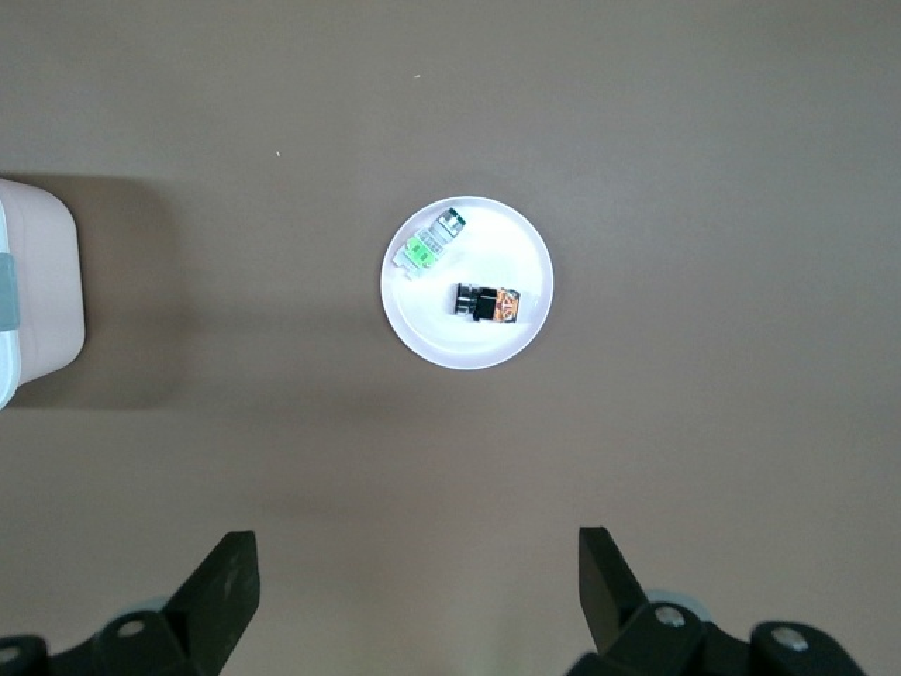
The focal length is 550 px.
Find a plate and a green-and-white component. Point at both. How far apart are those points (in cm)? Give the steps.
Plate: at (499, 252), depth ≈ 58.9 cm
Green-and-white component: at (424, 247), depth ≈ 56.3 cm
Gap across the image ≈ 7.9 cm
Depth gap = 58.9 − 56.3 = 2.6 cm
Distance = √(gap across the image² + depth gap²) = √(7.9² + 2.6²) = 8.3 cm
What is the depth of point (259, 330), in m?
0.605
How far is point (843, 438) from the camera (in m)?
0.626
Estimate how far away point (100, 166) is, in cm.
57.6
